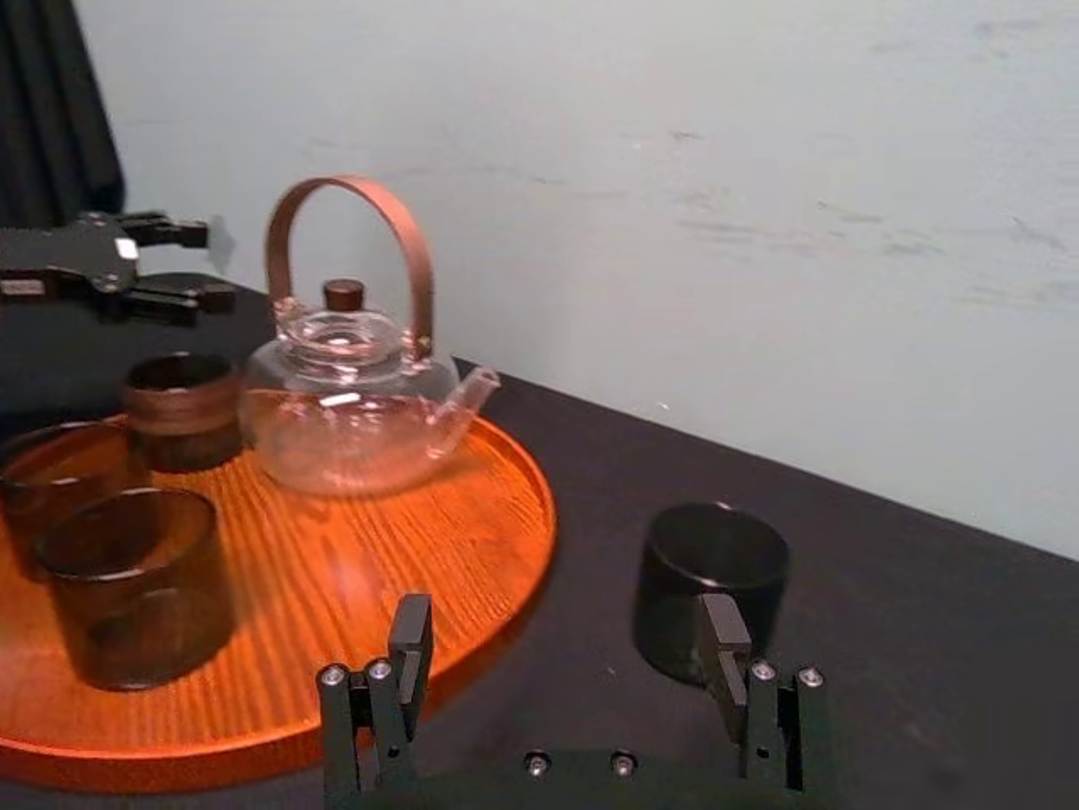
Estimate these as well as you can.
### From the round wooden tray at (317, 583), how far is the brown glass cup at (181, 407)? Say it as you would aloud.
Fifteen centimetres

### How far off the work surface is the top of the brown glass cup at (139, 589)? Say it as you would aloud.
Six centimetres

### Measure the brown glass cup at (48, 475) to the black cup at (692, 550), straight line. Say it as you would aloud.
Thirty-five centimetres

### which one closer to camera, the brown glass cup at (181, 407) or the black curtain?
The brown glass cup

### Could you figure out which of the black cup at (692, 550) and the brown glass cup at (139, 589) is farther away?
The black cup

